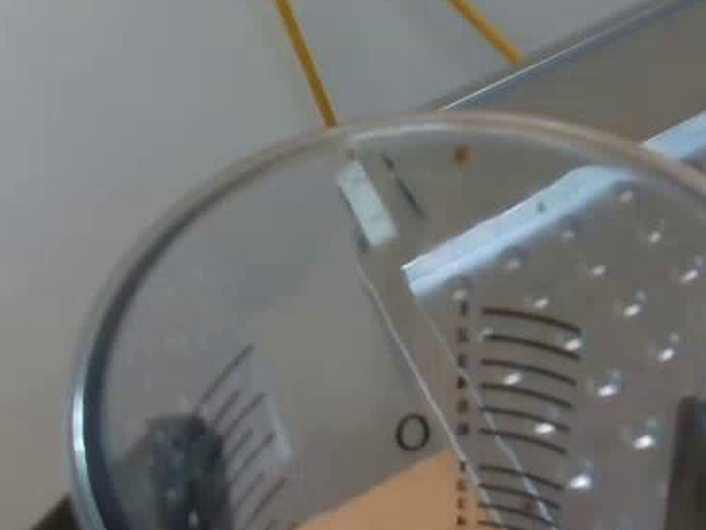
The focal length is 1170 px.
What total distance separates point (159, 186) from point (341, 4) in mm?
231

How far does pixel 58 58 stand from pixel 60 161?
0.095 meters

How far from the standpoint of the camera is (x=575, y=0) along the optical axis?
1.088 meters

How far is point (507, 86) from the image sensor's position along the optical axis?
366mm

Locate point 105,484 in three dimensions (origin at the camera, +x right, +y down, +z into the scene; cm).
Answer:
(-1.9, 1.7, 9.4)

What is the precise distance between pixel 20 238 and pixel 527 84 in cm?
77.7

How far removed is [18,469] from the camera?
1.197 meters

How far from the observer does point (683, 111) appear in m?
0.326

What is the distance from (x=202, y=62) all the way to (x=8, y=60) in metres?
0.156

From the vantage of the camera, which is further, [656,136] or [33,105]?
[33,105]

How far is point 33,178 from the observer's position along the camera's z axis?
3.379 ft

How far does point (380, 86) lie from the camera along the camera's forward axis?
3.515 ft

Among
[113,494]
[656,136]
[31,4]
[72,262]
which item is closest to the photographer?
[113,494]

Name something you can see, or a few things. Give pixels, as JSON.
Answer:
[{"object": "clear measuring glass", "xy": [459, 378]}]

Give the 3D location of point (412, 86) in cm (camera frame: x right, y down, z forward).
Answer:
(5.5, -16.6, 108.1)

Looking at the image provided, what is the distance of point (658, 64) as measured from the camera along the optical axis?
346mm

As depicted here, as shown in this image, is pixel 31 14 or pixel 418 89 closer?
pixel 31 14

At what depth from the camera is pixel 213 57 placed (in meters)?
1.016
